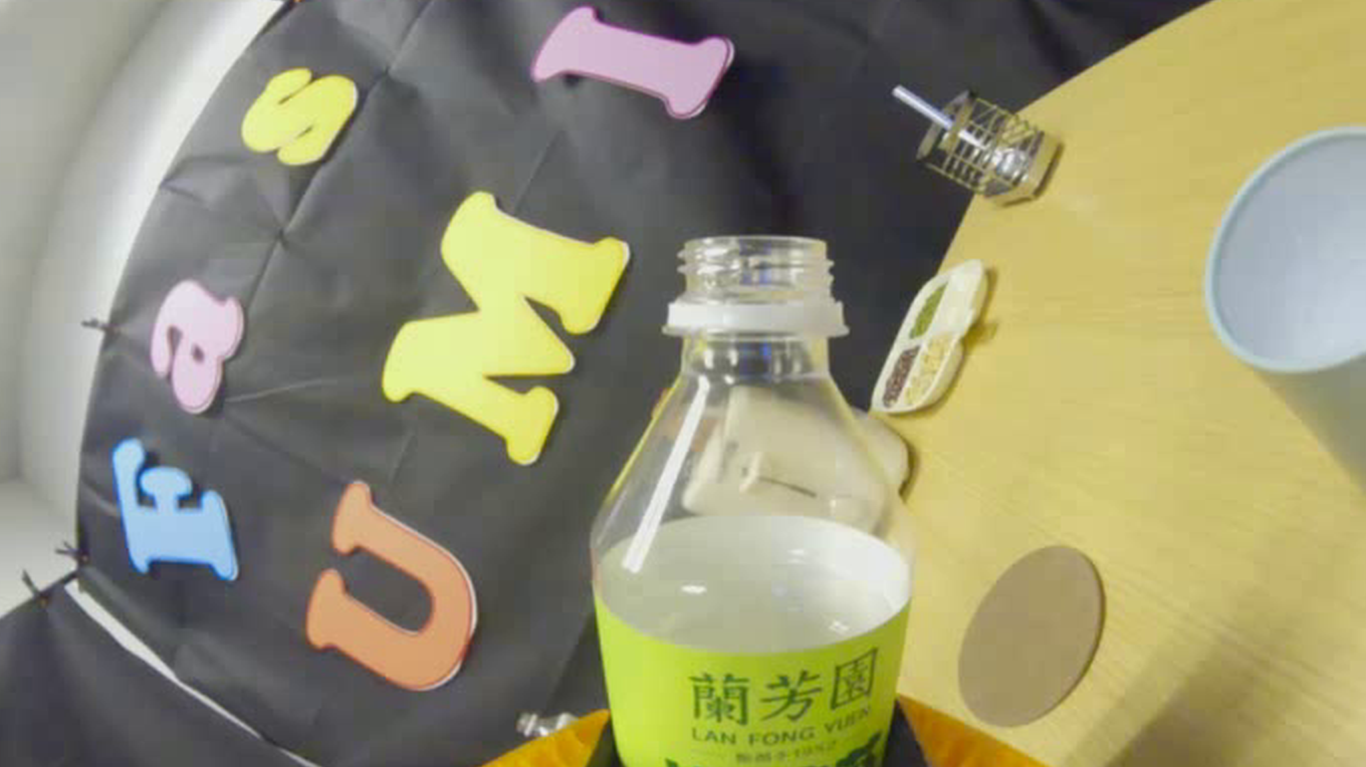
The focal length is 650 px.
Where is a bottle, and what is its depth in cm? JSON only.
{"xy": [752, 549], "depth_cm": 10.1}
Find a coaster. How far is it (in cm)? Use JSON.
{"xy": [1029, 643], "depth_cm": 29.3}
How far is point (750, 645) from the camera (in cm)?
9.7
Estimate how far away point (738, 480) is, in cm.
10.4
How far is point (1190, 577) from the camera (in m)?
0.213
